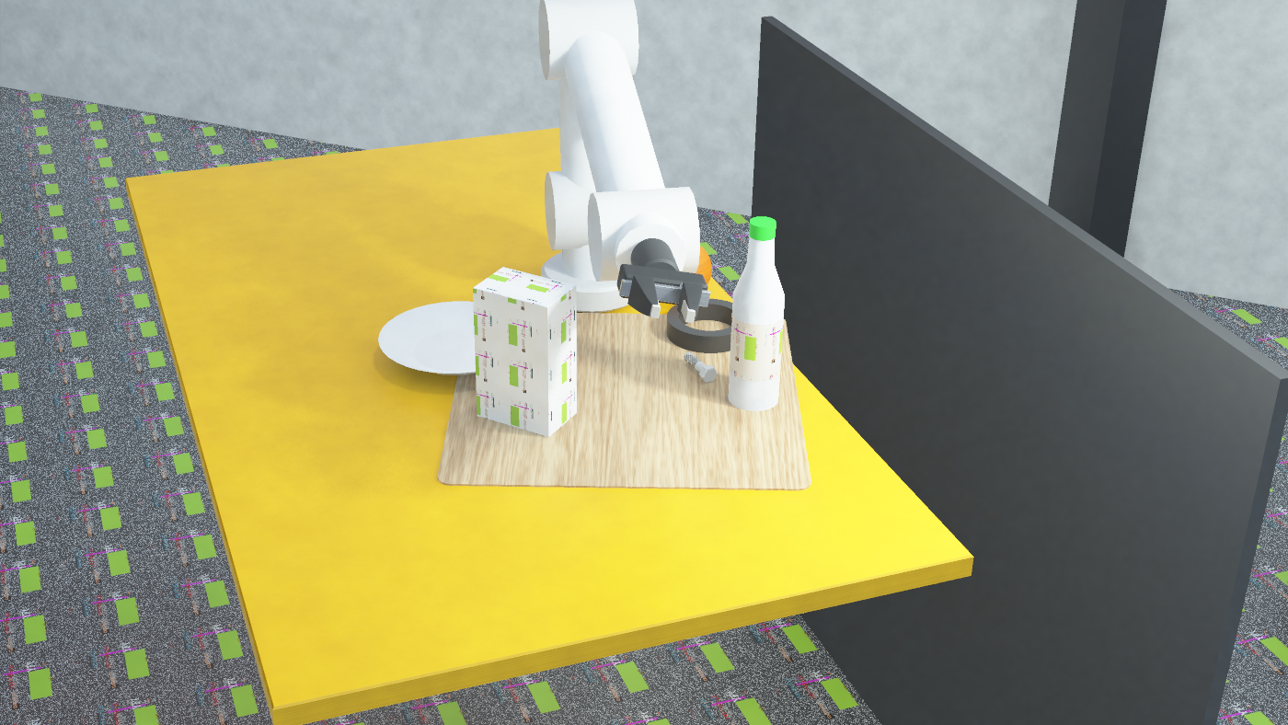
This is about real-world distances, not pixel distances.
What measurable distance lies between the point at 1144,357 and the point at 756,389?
18.15 inches

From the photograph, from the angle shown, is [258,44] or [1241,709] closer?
[1241,709]

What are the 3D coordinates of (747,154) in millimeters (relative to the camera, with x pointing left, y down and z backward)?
(-285, -573, -4661)

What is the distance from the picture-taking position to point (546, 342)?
1885 millimetres

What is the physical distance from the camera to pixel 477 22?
4796mm

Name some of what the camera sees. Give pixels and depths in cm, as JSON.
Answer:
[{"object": "box", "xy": [525, 350], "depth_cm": 190.5}]

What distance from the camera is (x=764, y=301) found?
6.356 ft

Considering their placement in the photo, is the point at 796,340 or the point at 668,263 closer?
the point at 668,263

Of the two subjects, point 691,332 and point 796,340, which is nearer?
point 691,332

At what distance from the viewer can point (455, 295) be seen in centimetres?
226.6

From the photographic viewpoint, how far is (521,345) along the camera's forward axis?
190.5cm

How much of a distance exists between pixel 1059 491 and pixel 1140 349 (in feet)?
0.948

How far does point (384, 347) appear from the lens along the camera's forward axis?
2081 millimetres

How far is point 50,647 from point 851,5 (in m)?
2.526

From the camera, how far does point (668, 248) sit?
6.106 feet

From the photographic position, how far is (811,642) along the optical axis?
305.9 cm

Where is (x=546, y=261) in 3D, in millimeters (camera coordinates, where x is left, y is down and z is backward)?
(132, -136, -2282)

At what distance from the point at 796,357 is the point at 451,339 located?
968mm
